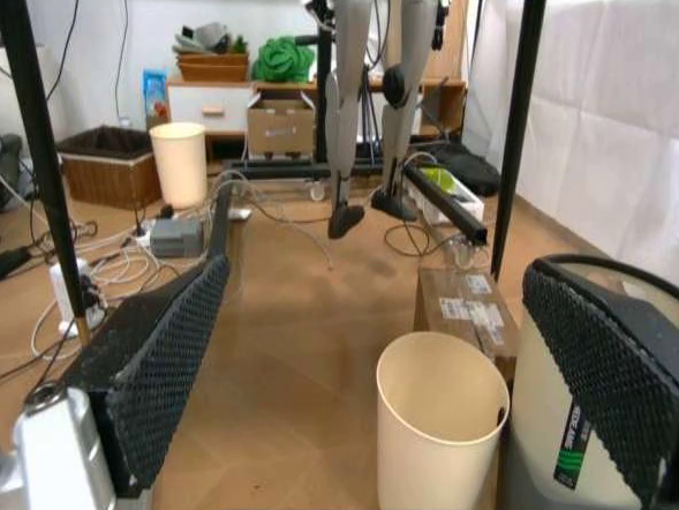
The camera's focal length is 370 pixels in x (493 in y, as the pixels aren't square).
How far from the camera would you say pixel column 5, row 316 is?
It's 1.15 m away.
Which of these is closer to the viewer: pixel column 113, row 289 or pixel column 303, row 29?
Pixel column 113, row 289 is the nearer one.
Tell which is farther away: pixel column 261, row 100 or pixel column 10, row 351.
I'd go with pixel column 261, row 100.
